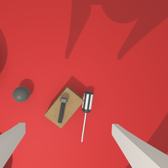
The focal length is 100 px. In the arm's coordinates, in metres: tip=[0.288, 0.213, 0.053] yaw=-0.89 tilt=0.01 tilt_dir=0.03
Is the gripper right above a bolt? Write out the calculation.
Bolt: pixel (62, 109)
Going straight down, the gripper lands at: (68, 103)
Offset right in the picture ≈ -0.014 m
Offset up in the picture ≈ -0.008 m
Picture right, in the arm's axes = (cos(yaw), sin(yaw)) = (cos(-0.89), sin(-0.89)) = (0.629, -0.777)
Picture up, in the arm's axes = (-sin(yaw), cos(yaw)) = (0.777, 0.629)
Move = offset right * picture right + offset up * picture up = -0.014 * (0.629, -0.777) + (-0.008) * (0.777, 0.629) = (-0.015, 0.006) m
Goal = tip + move = (0.288, 0.213) + (-0.015, 0.006) = (0.273, 0.219) m
Distance to move = sqrt((-0.015)^2 + 0.006^2) = 0.016 m
Lined up (within 0.02 m)? 0.016 < 0.02, so yes
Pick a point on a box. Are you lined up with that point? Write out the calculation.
Box: pixel (68, 106)
Going straight down, the gripper lands at: (68, 103)
Offset right in the picture ≈ 0.000 m
Offset up in the picture ≈ -0.006 m
Picture right, in the arm's axes = (cos(yaw), sin(yaw)) = (cos(-0.89), sin(-0.89)) = (0.629, -0.777)
Picture up, in the arm's axes = (-sin(yaw), cos(yaw)) = (0.777, 0.629)
Move = offset right * picture right + offset up * picture up = 0.000 * (0.629, -0.777) + (-0.006) * (0.777, 0.629) = (-0.005, -0.004) m
Goal = tip + move = (0.288, 0.213) + (-0.005, -0.004) = (0.283, 0.209) m
Distance to move = sqrt((-0.005)^2 + (-0.004)^2) = 0.006 m
Lined up (within 0.02 m)? 0.006 < 0.02, so yes
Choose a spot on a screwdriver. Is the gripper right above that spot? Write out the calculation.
Screwdriver: pixel (86, 106)
Going straight down, the gripper lands at: (68, 103)
Offset right in the picture ≈ 0.043 m
Offset up in the picture ≈ -0.010 m
Picture right, in the arm's axes = (cos(yaw), sin(yaw)) = (cos(-0.89), sin(-0.89)) = (0.629, -0.777)
Picture up, in the arm's axes = (-sin(yaw), cos(yaw)) = (0.777, 0.629)
Move = offset right * picture right + offset up * picture up = 0.043 * (0.629, -0.777) + (-0.010) * (0.777, 0.629) = (0.019, -0.040) m
Goal = tip + move = (0.288, 0.213) + (0.019, -0.040) = (0.307, 0.173) m
Distance to move = sqrt(0.019^2 + (-0.040)^2) = 0.044 m
Lined up (within 0.02 m)? 0.044 >= 0.02, so no
